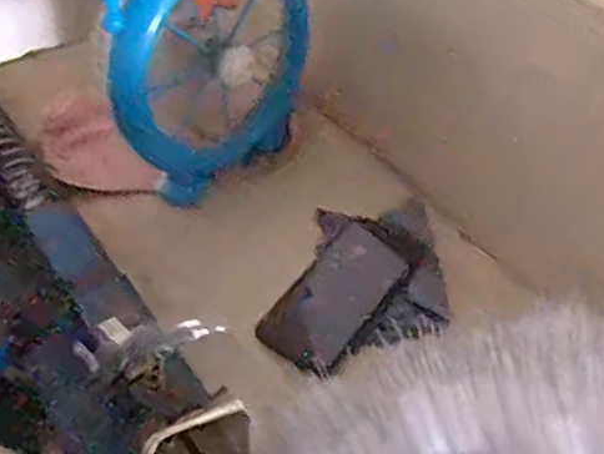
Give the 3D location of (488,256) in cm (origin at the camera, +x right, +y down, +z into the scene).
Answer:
(19.1, 2.9, 73.4)

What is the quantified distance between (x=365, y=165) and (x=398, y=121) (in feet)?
0.208

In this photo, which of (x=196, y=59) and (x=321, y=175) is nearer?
(x=196, y=59)

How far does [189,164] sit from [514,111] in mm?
344

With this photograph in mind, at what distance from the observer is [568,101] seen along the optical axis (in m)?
0.726

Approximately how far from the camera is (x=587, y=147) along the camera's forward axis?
2.390 ft

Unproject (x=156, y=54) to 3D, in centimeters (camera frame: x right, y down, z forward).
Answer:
(-12.9, -15.3, 61.0)

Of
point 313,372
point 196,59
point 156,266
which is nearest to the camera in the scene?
point 313,372

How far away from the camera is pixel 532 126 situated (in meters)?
0.737

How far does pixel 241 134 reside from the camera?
2.442 ft

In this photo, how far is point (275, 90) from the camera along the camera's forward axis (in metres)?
0.737

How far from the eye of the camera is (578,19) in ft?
2.338

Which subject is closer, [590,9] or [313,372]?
[313,372]

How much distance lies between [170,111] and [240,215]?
0.143 metres

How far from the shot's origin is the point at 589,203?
734 mm

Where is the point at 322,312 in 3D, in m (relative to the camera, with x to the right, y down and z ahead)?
(0.018, 0.074, 0.629)

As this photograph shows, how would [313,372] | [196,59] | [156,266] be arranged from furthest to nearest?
[156,266] > [196,59] > [313,372]

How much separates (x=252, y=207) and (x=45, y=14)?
786 millimetres

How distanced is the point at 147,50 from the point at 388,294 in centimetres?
30.0

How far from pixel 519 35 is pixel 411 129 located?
14.9cm

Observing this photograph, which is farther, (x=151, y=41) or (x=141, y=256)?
(x=141, y=256)

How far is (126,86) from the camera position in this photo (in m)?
0.609

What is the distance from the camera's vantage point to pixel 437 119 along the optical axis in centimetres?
76.8
